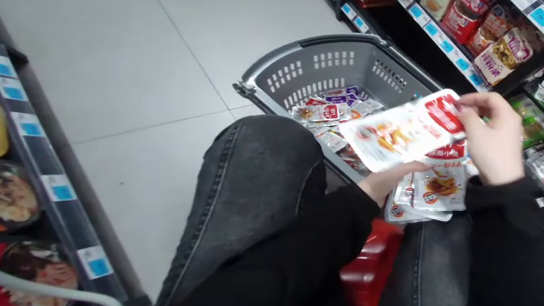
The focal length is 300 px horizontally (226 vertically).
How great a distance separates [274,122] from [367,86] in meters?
0.573

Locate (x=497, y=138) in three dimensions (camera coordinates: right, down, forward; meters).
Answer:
(0.171, -0.012, 0.207)

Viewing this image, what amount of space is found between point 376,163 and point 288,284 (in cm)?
16.1

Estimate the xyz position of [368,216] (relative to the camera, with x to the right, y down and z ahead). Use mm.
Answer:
(95, 97, 347)

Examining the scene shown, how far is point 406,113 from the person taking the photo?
27.7cm

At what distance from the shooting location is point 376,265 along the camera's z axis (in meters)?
0.463

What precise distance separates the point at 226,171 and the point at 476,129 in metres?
0.280

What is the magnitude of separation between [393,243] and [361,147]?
28.1 centimetres

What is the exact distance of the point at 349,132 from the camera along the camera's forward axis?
0.940 ft

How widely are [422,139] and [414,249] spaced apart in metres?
0.211

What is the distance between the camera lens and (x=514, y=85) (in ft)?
1.739

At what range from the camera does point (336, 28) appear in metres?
1.266

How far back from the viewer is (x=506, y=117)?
0.210 meters

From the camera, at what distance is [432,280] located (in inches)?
12.80

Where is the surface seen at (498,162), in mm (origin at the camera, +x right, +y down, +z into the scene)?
(167, 15, 203)

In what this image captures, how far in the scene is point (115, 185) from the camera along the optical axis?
110.8cm

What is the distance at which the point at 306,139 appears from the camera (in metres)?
0.441
